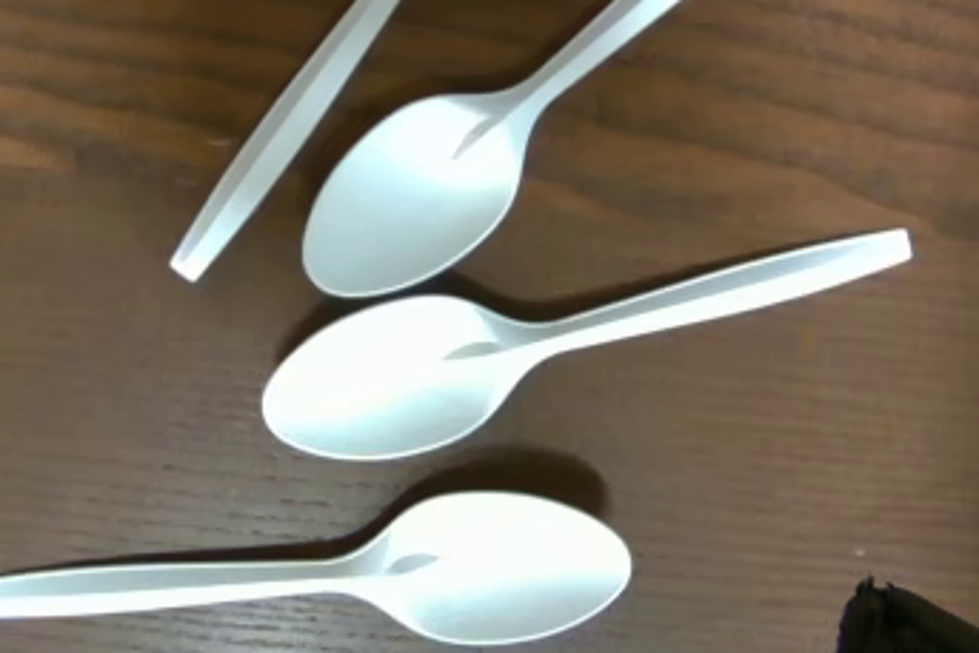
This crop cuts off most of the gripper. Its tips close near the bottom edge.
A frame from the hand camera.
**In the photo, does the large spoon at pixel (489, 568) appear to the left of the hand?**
no

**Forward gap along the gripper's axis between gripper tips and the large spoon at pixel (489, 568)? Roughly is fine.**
Looks like 4 in.

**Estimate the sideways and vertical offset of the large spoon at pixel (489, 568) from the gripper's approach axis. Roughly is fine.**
Shift 1 in to the right and 3 in down.

